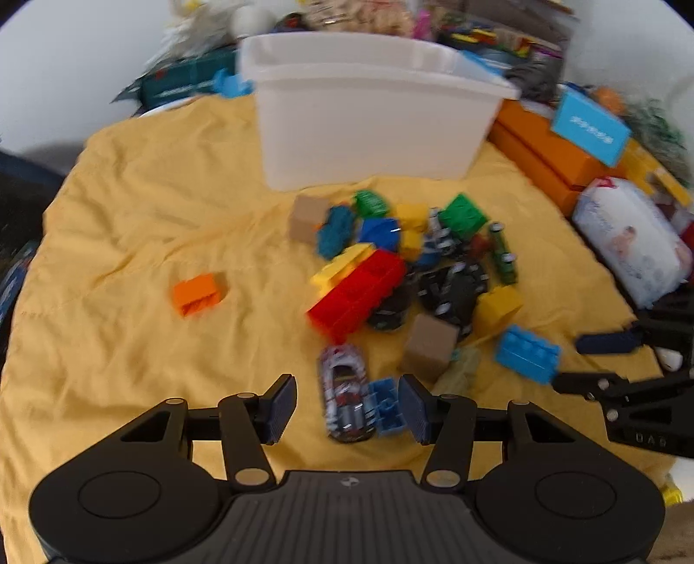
The spot at (332, 377) has a depth from the camera of 19.0 centimetres.
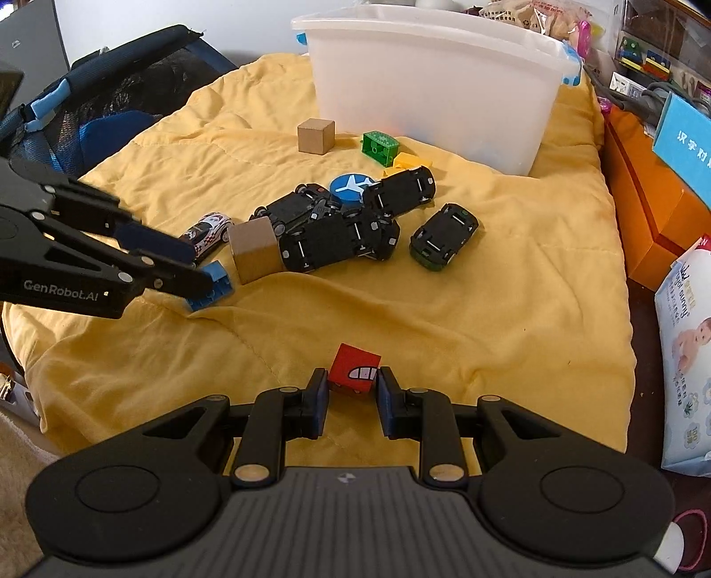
The spot at (162, 370) has a depth from the camera of 16.7 centimetres.
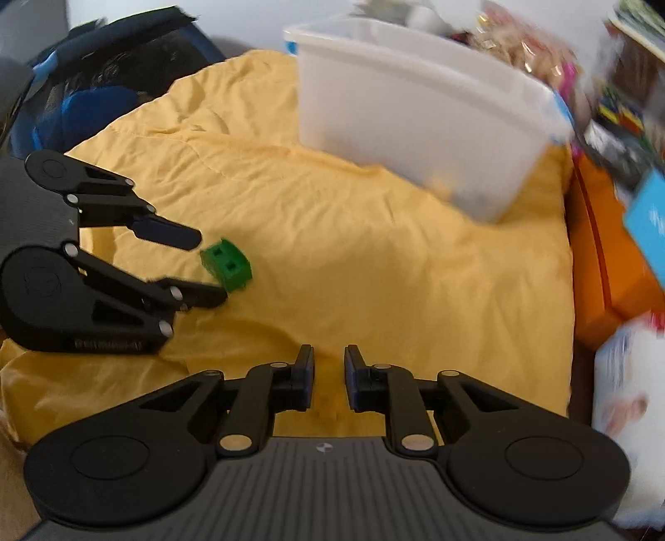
The spot at (496, 159) has a depth from the camera of 21.8 centimetres.
